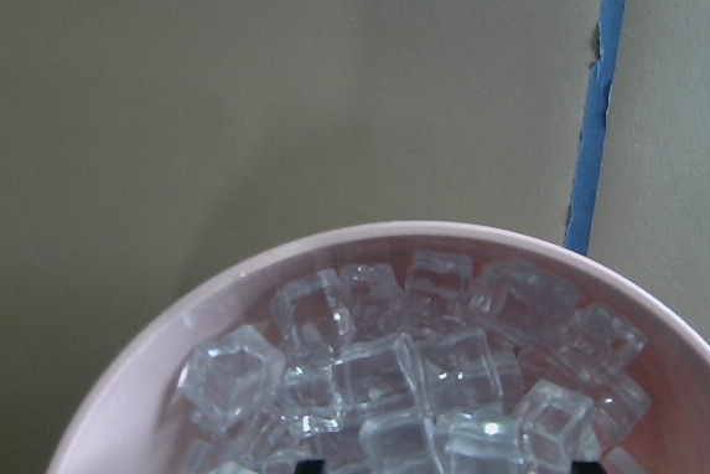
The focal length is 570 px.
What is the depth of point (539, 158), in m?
0.244
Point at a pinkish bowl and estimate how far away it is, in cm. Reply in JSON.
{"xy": [703, 424], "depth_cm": 16.6}
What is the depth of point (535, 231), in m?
0.244
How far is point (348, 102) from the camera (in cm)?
24.6
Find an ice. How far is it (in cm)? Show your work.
Position in the image: (229, 377)
Opposite edges: (190, 400), (276, 349)
Apparent size = √((276 − 190)² + (400 − 349)²) = 100 px
Actual size ≈ 3.1 cm
Depth = focal length × actual size ÷ apparent size = 570 × 3.1 ÷ 100 = 17.7 cm
